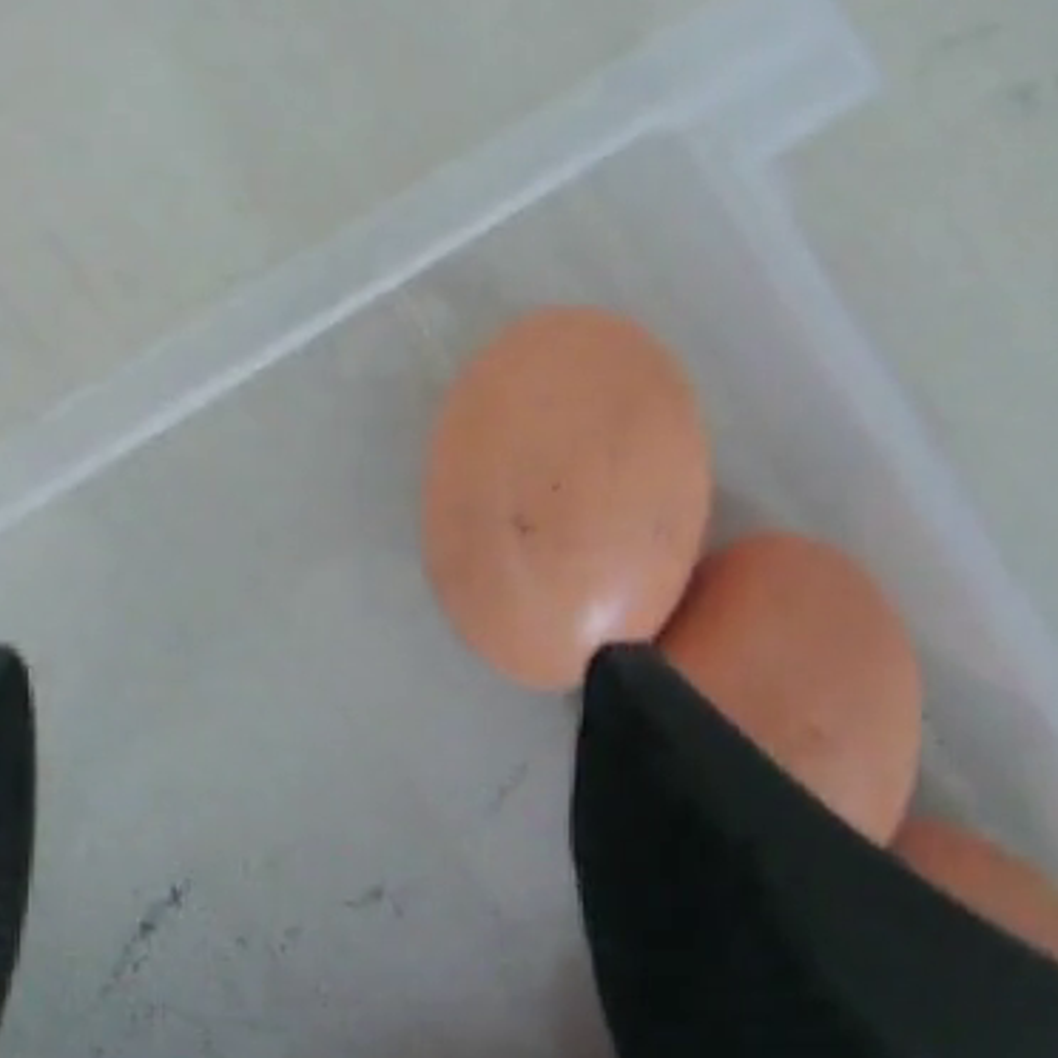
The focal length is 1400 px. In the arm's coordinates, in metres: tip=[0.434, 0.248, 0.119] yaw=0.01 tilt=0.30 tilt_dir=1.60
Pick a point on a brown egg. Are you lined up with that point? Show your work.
Brown egg: at (567, 465)
Going straight down, the gripper lands at: (315, 522)
Gap right in the image ≈ 0.035 m
Gap up in the image ≈ 0.016 m
Image right, in the arm's axes = (cos(yaw), sin(yaw)) = (cos(0.01), sin(0.01)) = (1.000, 0.010)
Image up, in the arm's axes = (-sin(yaw), cos(yaw)) = (-0.010, 1.000)
Move = gap right * image right + gap up * image up = 0.035 * (1.000, 0.010) + 0.016 * (-0.010, 1.000) = (0.035, 0.016) m
Target = tip + move = (0.434, 0.248) + (0.035, 0.016) = (0.469, 0.264) m
Length of the move = sqrt(0.035^2 + 0.016^2) = 0.038 m
Lined up (within 0.02 m)? 0.038 >= 0.02, so no
